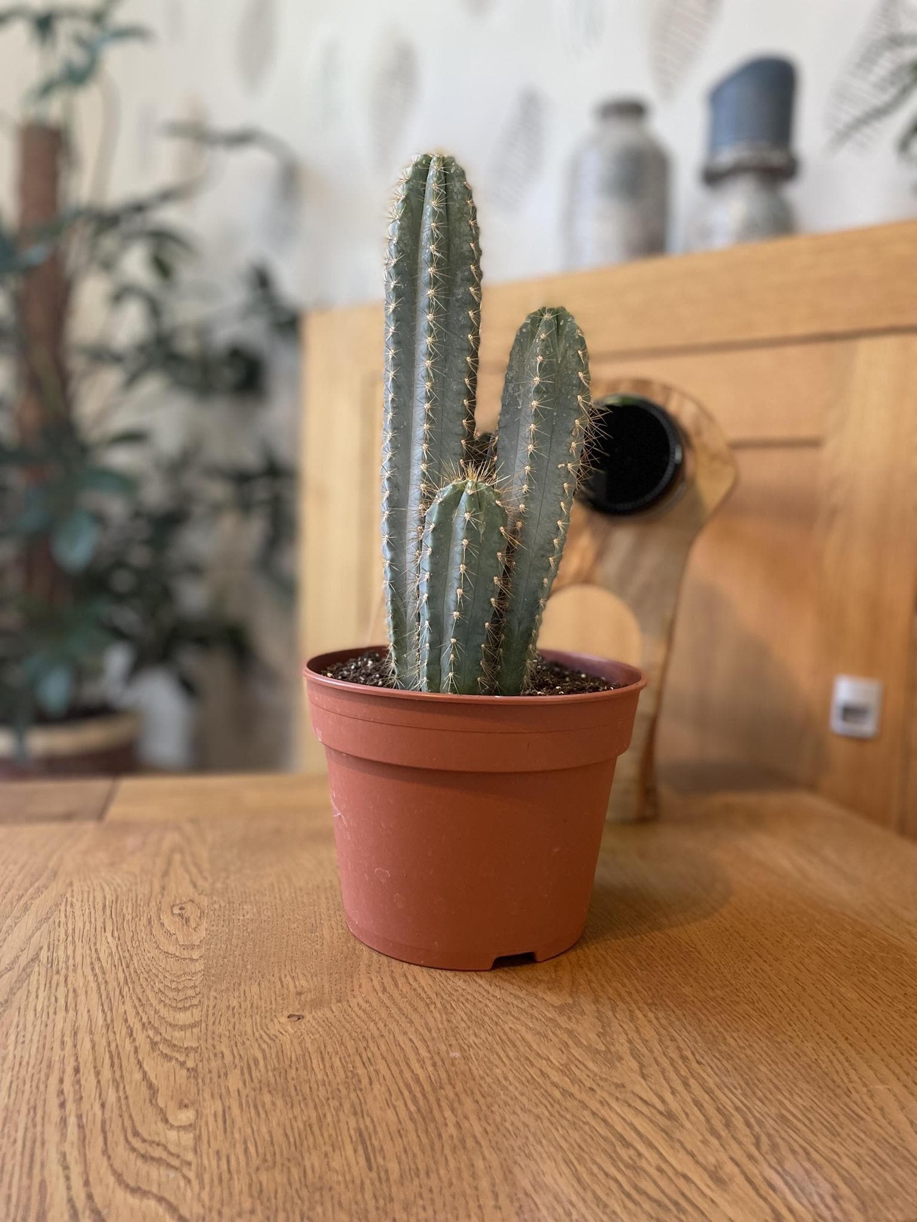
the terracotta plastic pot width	169 millimetres
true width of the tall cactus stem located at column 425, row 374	45 millimetres
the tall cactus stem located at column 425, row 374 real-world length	271 millimetres
